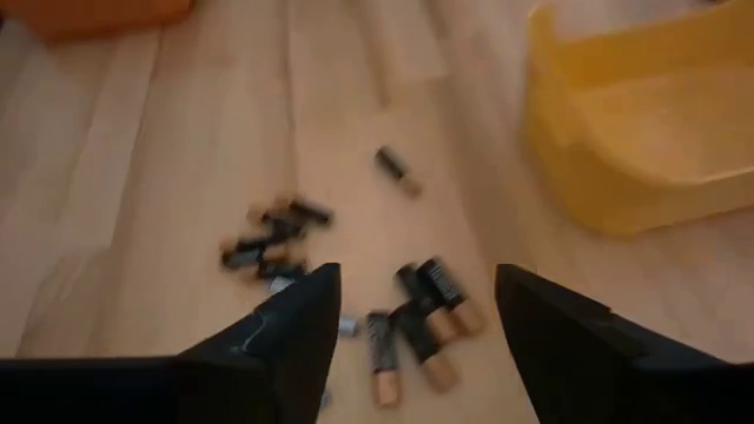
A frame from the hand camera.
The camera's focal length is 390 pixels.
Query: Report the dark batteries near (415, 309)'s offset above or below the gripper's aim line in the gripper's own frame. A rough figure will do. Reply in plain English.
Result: For the arm to point straight at the dark batteries near (415, 309), its up/down shift in the end effector's frame is 3in down.
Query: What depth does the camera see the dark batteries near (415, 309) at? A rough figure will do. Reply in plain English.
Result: Along the camera's viewing axis, the dark batteries near (415, 309) are 8in out.
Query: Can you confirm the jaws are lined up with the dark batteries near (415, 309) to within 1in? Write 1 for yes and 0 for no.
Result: 0
